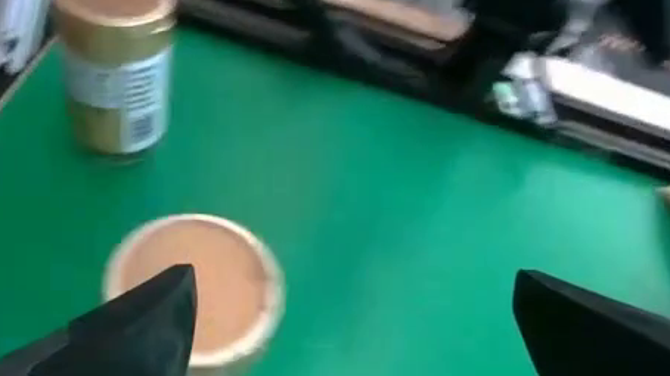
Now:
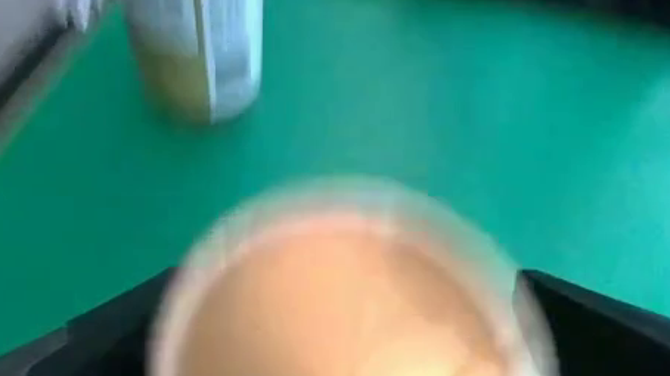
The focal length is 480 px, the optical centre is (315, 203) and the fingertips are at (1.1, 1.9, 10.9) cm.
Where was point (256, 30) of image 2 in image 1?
[163, 103]
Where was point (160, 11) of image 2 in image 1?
[91, 86]
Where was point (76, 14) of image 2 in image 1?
[12, 64]
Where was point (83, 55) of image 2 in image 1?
[20, 91]
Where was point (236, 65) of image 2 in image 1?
[145, 127]
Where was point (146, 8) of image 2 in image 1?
[80, 81]
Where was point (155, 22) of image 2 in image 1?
[86, 91]
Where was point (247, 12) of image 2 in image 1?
[155, 93]
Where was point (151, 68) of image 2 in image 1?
[80, 119]
